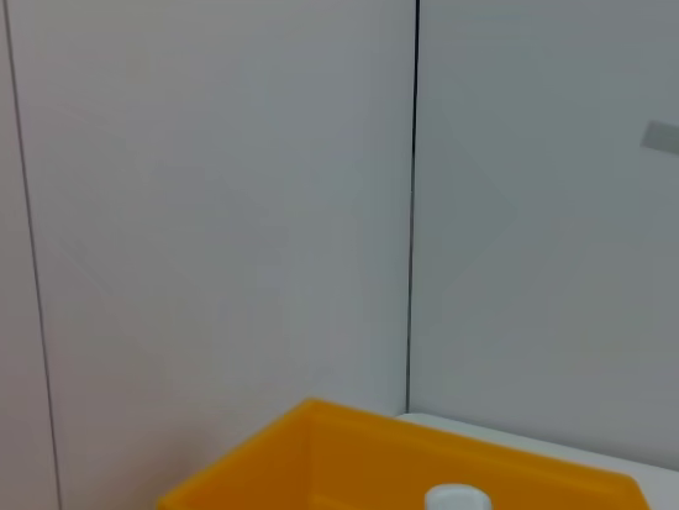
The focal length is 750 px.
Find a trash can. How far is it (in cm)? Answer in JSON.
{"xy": [383, 500], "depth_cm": 43.0}
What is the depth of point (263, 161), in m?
0.493
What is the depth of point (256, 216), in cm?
49.5
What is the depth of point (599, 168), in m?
0.591
